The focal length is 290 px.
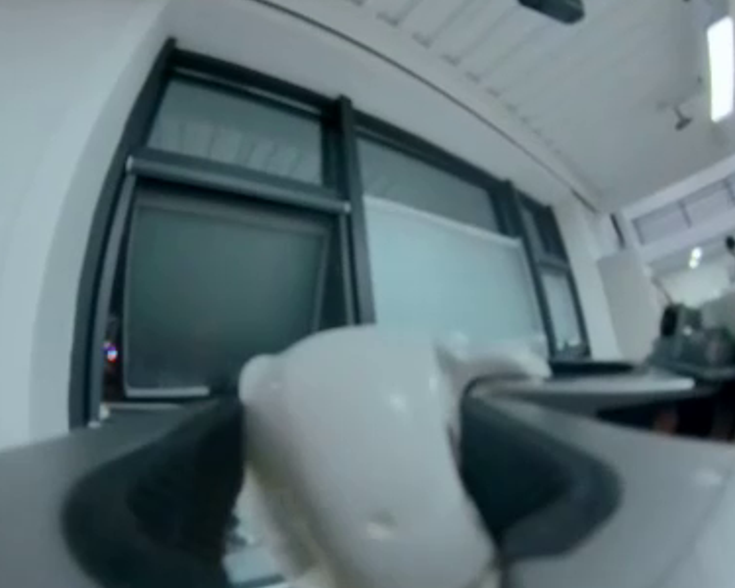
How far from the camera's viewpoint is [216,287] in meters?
1.052

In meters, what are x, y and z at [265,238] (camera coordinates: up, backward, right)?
(0.228, -1.171, -0.425)

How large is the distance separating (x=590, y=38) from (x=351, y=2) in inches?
67.04

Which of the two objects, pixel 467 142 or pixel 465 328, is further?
pixel 467 142

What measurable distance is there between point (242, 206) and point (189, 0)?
0.991 metres

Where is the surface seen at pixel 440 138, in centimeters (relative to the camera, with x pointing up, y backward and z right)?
(113.4, -196.2, 54.6)

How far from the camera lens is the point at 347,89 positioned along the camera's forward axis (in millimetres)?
1456

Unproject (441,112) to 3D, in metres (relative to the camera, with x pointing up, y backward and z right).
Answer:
(1.186, -1.711, 0.507)

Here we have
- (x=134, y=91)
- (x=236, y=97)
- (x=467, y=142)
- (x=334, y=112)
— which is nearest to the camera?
(x=134, y=91)

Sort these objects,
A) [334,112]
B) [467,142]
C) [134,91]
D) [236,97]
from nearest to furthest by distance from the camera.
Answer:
[134,91]
[236,97]
[334,112]
[467,142]

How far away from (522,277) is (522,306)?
0.275m

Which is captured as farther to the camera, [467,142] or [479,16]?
[467,142]

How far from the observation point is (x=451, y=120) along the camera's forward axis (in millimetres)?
1788

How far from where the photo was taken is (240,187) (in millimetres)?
987

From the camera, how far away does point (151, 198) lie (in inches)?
34.37

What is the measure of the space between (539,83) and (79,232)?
2844 millimetres

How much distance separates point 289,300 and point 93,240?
0.758m

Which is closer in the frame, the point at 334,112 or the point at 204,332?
the point at 204,332

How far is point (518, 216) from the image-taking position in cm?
240.2

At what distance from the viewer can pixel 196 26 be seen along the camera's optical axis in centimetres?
90.9

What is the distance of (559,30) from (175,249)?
8.497 feet

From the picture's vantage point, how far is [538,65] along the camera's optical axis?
1627mm

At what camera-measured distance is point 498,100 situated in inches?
78.12
